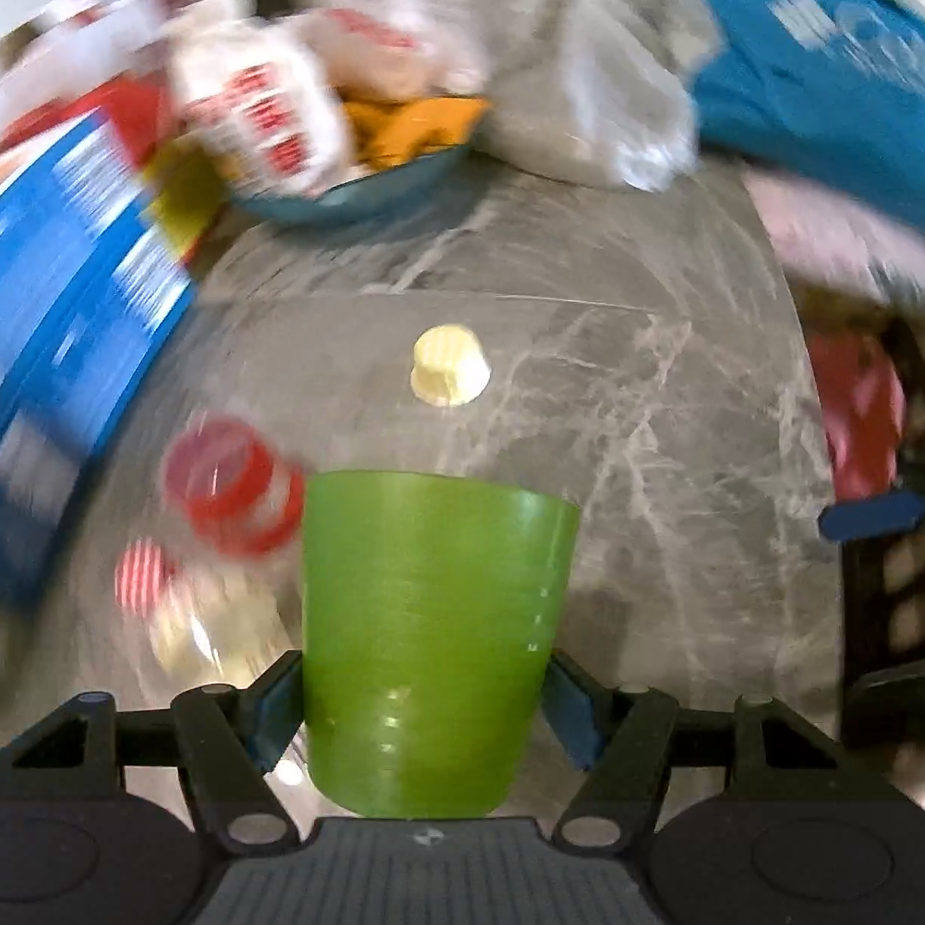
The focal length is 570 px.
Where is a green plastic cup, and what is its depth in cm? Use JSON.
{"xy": [433, 582], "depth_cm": 11.6}
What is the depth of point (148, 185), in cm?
36.9
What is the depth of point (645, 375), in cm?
32.9
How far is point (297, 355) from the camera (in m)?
0.382
